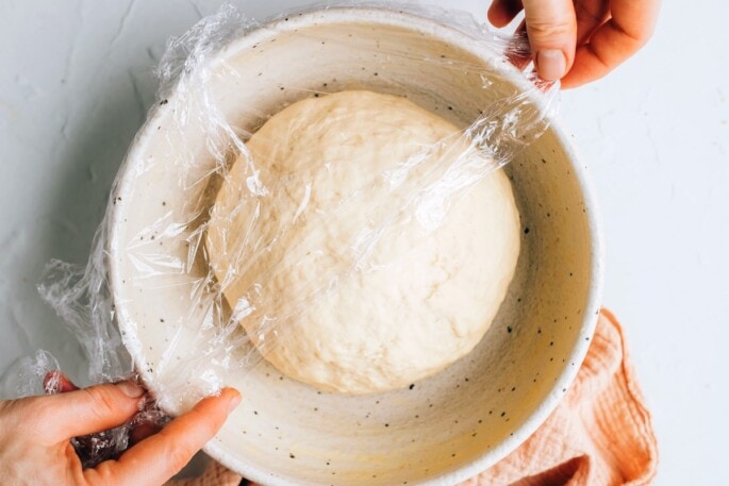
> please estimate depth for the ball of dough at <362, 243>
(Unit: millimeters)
558
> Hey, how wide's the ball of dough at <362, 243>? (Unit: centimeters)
16.5
